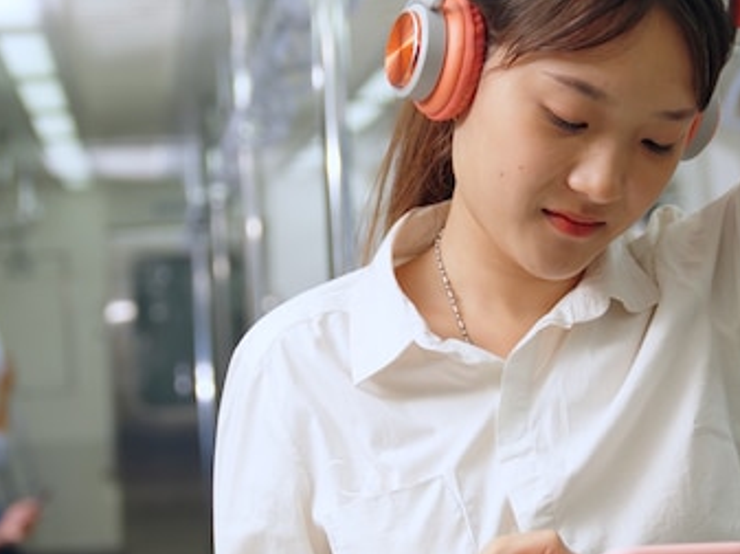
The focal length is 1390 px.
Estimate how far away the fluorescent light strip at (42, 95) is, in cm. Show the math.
Opposite edges: (20, 98), (64, 92)
Actual size ≈ 23.5 cm
Apparent size = sqrt((64 - 20)^2 + (98 - 92)^2) = 44 px
Distance from the camera = focal length * actual size / apparent size = 1390 * 23.5 / 44 = 742.4 cm
